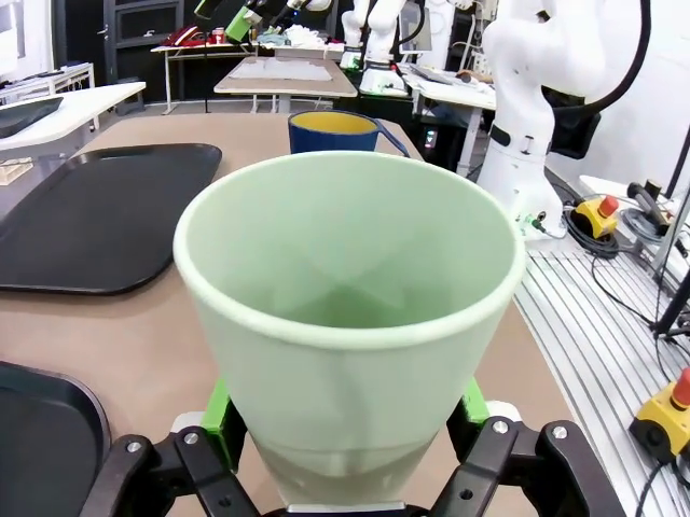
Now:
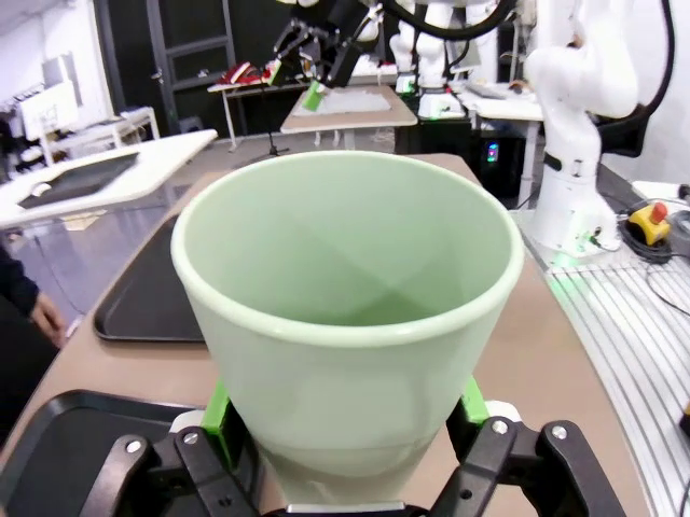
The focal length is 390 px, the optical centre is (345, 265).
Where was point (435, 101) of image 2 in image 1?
[378, 77]
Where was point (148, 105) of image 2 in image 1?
[89, 60]
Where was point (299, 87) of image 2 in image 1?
[242, 55]
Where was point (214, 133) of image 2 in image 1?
[142, 84]
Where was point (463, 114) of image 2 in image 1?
[405, 93]
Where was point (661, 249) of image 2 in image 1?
[607, 244]
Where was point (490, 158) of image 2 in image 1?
[427, 144]
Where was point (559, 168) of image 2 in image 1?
[506, 143]
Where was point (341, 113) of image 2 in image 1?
[280, 79]
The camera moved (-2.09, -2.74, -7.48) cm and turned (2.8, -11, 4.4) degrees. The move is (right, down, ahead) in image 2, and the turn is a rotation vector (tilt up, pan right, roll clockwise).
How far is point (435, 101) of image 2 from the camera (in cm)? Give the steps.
Same point in image 1: (378, 77)
Lens distortion: too large to triangulate
Depth ≈ 167.8 cm
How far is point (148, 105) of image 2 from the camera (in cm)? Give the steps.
Same point in image 1: (89, 60)
Lens distortion: too large to triangulate
Depth ≈ 454.2 cm
